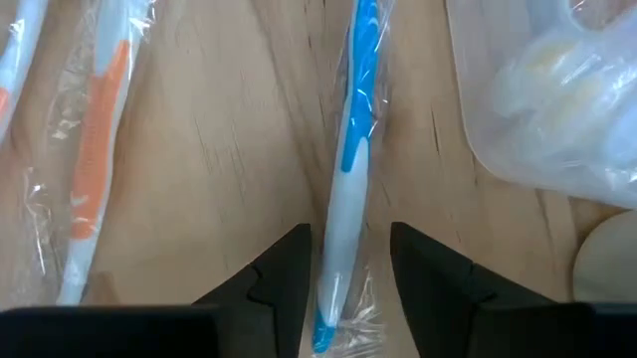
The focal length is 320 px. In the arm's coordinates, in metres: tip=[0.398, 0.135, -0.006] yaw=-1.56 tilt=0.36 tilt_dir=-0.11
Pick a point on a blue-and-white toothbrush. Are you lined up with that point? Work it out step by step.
Blue-and-white toothbrush: pixel (350, 169)
Where the gripper would land: (356, 233)
Offset right in the picture ≈ -0.003 m
Offset up in the picture ≈ 0.021 m
Picture right, in the arm's axes = (cos(yaw), sin(yaw)) = (cos(-1.56), sin(-1.56)) = (0.011, -1.000)
Picture up, in the arm's axes = (-sin(yaw), cos(yaw)) = (1.000, 0.011)
Move = offset right * picture right + offset up * picture up = -0.003 * (0.011, -1.000) + 0.021 * (1.000, 0.011) = (0.021, 0.003) m
Goal = tip + move = (0.398, 0.135) + (0.021, 0.003) = (0.419, 0.138) m
Distance to move = sqrt(0.021^2 + 0.003^2) = 0.021 m
Lined up (within 0.02 m)? 0.021 >= 0.02, so no
